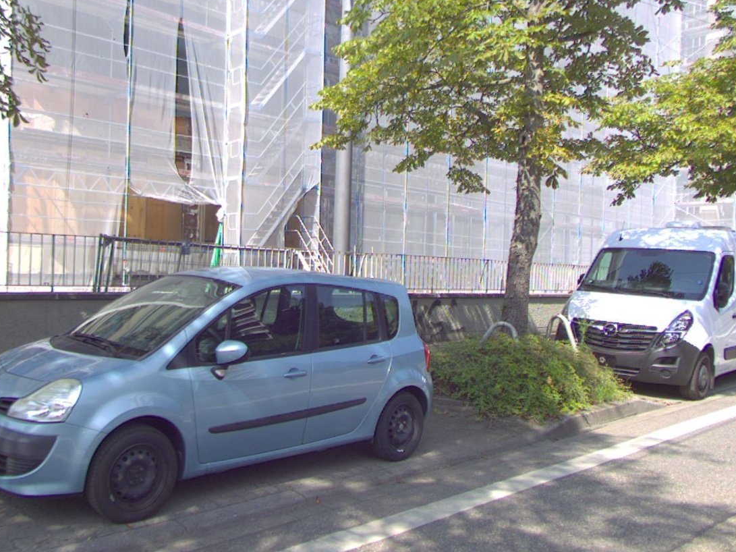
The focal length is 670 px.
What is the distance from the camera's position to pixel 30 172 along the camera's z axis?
1645cm

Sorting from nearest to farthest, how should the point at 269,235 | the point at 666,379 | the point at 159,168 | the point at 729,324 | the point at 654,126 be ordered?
the point at 666,379
the point at 729,324
the point at 654,126
the point at 159,168
the point at 269,235

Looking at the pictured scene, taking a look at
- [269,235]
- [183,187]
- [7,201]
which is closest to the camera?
[7,201]

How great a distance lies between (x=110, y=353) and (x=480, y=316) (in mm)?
11661

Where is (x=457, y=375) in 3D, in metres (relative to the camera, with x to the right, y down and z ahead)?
(1.04, 1.16, 8.42)

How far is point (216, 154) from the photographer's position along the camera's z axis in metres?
20.6

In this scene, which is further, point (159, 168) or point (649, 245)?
point (159, 168)

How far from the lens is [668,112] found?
15.8m

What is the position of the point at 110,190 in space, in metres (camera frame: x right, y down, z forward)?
(-7.31, -2.36, 18.21)

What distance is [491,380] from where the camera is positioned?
8202mm

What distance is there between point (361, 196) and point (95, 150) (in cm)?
920

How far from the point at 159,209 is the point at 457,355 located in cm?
1344

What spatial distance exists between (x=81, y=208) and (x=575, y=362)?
46.2 feet

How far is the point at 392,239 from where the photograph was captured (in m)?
24.5

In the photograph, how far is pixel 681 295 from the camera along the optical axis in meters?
10.4

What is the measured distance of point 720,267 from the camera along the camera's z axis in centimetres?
1054

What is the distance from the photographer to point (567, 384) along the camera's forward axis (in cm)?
818

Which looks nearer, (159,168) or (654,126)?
(654,126)

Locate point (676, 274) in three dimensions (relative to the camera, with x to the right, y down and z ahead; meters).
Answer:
(4.98, -0.01, 11.97)

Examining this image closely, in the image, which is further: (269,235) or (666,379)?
(269,235)

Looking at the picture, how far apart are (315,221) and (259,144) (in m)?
3.36

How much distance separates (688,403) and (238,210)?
15.0 m

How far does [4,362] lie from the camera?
4438mm
